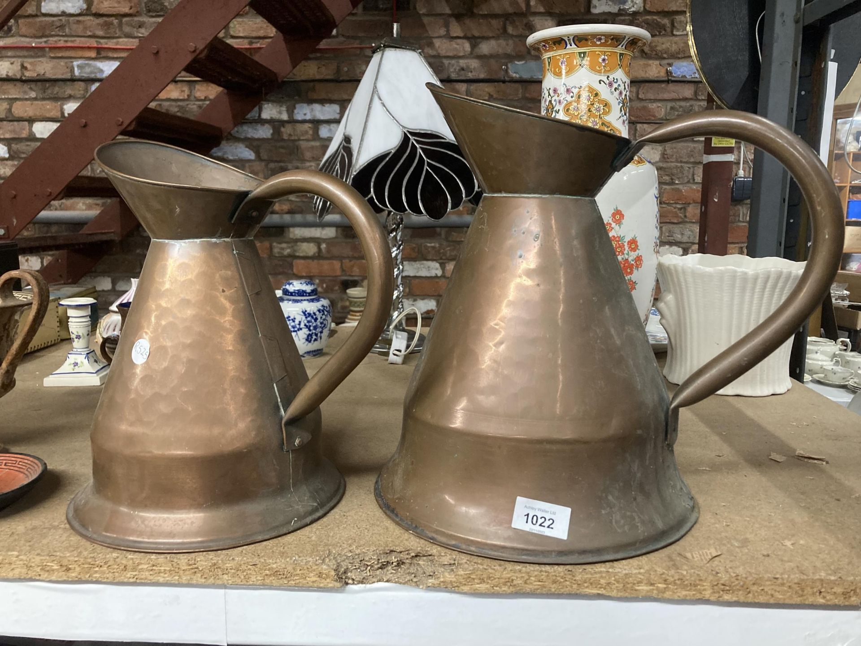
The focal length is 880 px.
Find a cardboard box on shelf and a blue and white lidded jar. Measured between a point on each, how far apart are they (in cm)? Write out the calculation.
Cardboard box on shelf: pixel (46, 325), depth ≈ 127.0 cm
Blue and white lidded jar: pixel (306, 316), depth ≈ 118.1 cm
Offset across the image ≈ 38.7 cm
Depth offset = 127.0 − 118.1 = 8.9 cm
Total distance = √(offset across the image² + depth offset²) = √(38.7² + 8.9²) = 39.7 cm
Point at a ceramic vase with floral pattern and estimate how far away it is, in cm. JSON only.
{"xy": [606, 107], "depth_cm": 102.6}
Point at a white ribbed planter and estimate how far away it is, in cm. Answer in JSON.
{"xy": [723, 313], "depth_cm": 97.8}
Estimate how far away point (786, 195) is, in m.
1.13
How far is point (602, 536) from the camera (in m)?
0.66
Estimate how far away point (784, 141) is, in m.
0.64
